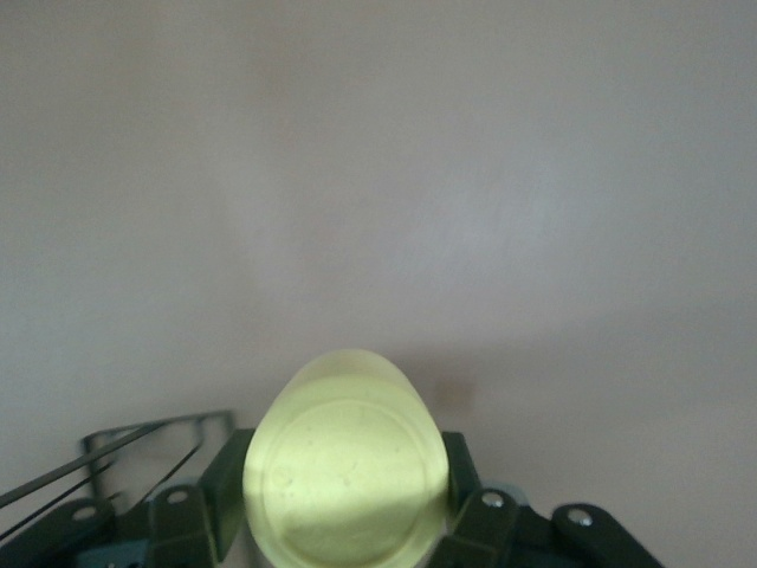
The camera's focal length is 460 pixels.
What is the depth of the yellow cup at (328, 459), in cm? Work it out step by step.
Actual size ≈ 5.5 cm
Opposite edges: (246, 459), (446, 459)
Size in the image = 446 − 246 = 200 px
Depth = focal length × actual size / size in the image = 460 × 5.5 / 200 = 12.7 cm
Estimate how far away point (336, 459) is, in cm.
12.0
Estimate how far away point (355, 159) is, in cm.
36.2
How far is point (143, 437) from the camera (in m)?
0.38
